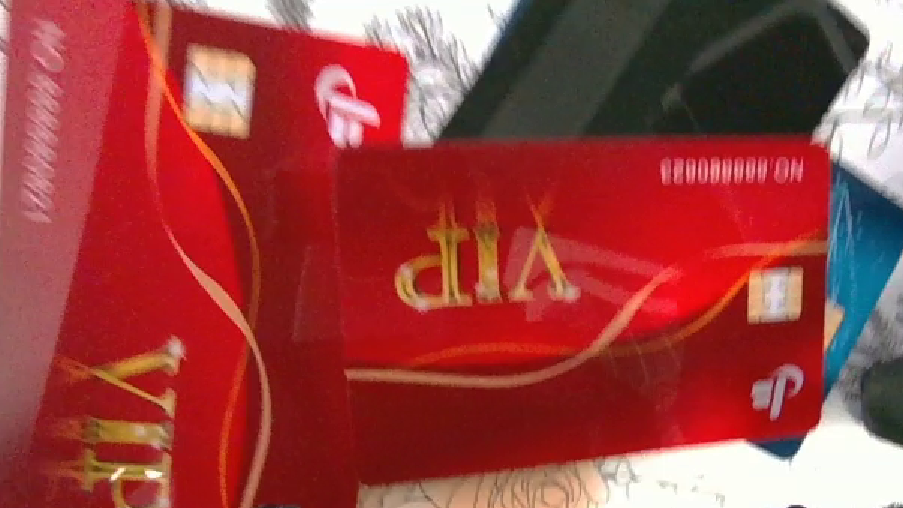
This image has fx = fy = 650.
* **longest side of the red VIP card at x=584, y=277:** 8.5 centimetres
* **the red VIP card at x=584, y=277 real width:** 5.3 centimetres
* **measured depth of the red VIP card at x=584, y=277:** 10.7 centimetres
